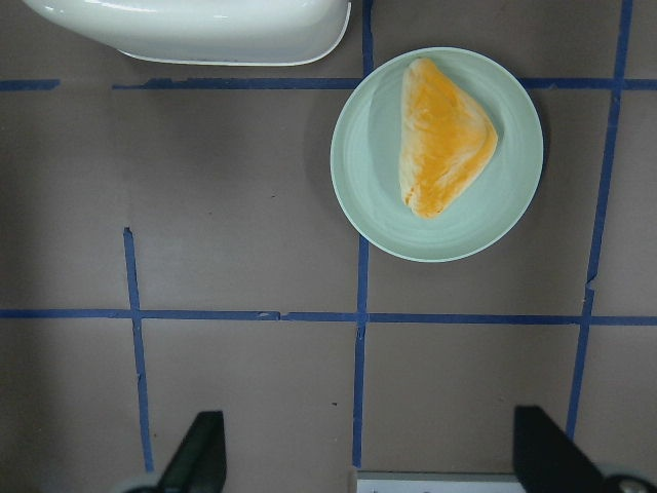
For the log: distance between point (534, 63) and point (372, 90) (mm)? Use a full sentence.
=> Between point (534, 63) and point (372, 90), the distance is 155 mm.
Distance of point (421, 174) from the lens (mm)? Use a full sentence.
=> The z-distance from the camera to point (421, 174) is 430 mm.
Distance of point (195, 282) from camera < 820 mm? Return a boolean.
=> true
Could you check if point (534, 63) is closer to the camera than 300 mm? Return a boolean.
=> false
Distance of point (311, 305) from the lens (mm)? Use a full sentence.
=> The depth of point (311, 305) is 504 mm.
What depth does the camera see point (227, 203) at (mm)? Use a full sentence.
=> The camera sees point (227, 203) at a depth of 483 mm.
Need depth of point (222, 264) from the camera. [mm] Use a full sentence.
=> Point (222, 264) is at a depth of 497 mm.
Where along the depth axis is point (372, 90), counting from the camera (mm)? Use a full sentence.
=> Seen from the camera, point (372, 90) lies at a depth of 445 mm.
